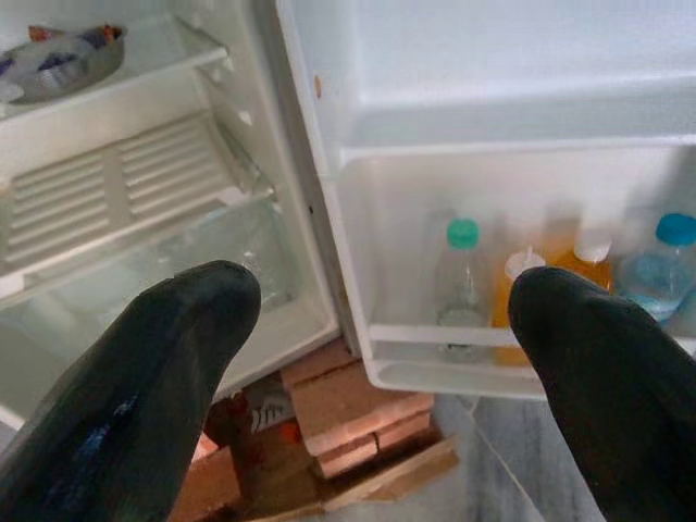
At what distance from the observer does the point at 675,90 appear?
30.4cm

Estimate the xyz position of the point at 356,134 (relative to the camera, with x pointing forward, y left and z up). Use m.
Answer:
(0.330, -0.004, 0.095)

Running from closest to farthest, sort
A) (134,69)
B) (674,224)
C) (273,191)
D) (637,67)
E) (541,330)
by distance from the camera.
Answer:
(541,330) → (637,67) → (674,224) → (134,69) → (273,191)

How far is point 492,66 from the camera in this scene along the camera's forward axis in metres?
0.32

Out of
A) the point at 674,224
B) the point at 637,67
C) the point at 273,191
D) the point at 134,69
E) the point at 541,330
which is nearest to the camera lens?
the point at 541,330

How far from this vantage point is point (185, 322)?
69 mm

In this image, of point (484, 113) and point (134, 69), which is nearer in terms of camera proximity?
point (484, 113)

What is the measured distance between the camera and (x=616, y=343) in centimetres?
6.8

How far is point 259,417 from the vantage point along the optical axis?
81.7cm

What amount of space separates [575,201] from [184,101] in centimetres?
56.2

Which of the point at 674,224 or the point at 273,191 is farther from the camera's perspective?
the point at 273,191

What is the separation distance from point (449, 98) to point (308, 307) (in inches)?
16.62

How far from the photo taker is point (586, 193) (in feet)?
1.29

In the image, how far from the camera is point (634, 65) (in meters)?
0.30

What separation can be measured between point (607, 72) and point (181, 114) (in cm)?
57.7

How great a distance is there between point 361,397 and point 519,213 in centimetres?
35.4

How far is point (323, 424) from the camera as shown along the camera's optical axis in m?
0.61

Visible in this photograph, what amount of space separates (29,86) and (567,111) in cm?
45.8

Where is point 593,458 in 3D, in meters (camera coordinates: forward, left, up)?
(0.074, -0.041, -0.033)

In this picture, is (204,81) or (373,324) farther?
(204,81)

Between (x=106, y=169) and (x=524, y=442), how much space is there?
77.2cm

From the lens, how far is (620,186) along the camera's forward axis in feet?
1.26

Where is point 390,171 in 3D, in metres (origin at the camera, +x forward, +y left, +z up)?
(0.405, -0.037, 0.082)
